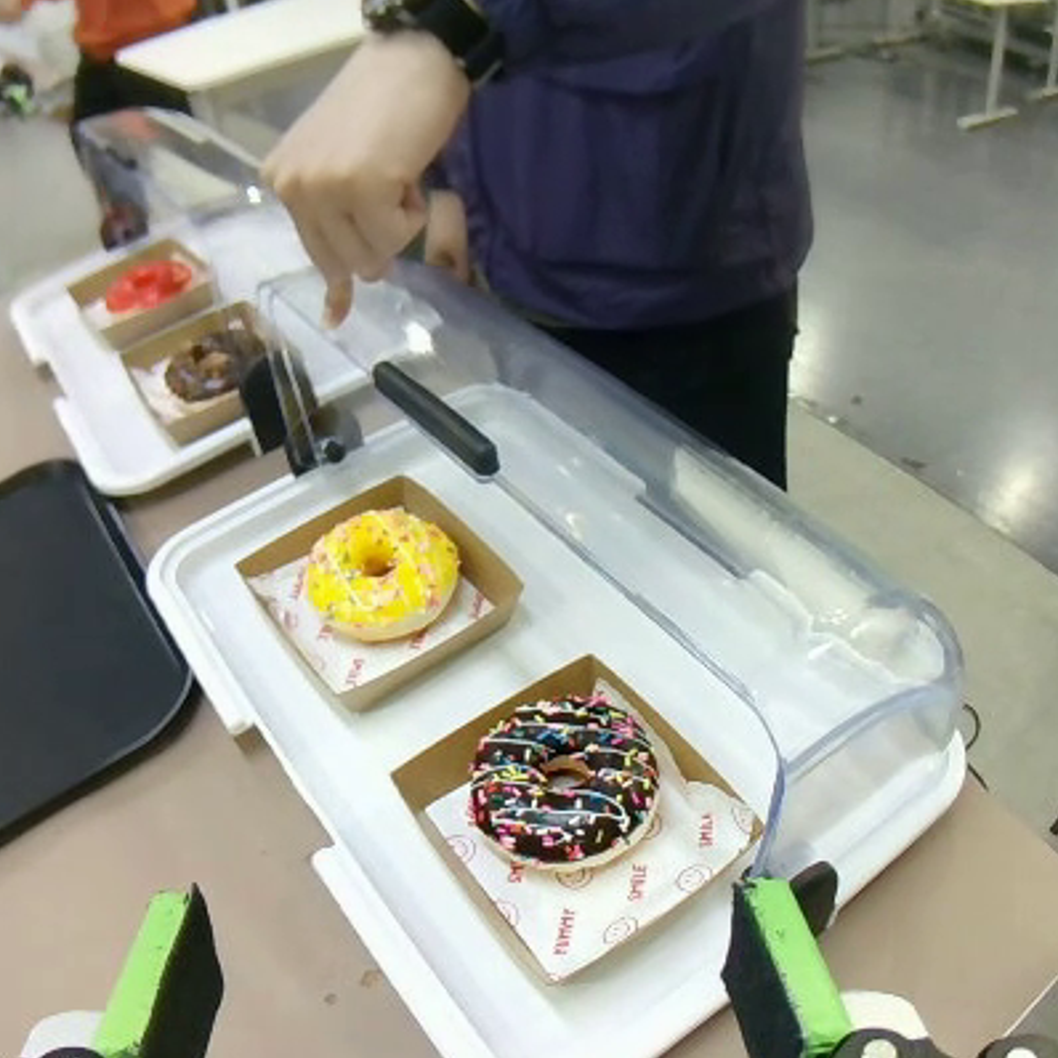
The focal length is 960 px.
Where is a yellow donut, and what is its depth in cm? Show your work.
Position in the image: (386, 570)
Edges: (332, 624), (431, 525)
Size in the image = √((431 - 332)² + (624 - 525)²) = 140 px
Physical size ≈ 8.7 cm
Depth = focal length · physical size / size in the image = 960 · 8.7 / 140 = 59.7 cm
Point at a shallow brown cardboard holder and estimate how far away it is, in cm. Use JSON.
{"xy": [493, 578], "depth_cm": 57.4}
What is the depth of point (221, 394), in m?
0.74
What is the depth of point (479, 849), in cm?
47.2
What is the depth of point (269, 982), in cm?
44.0
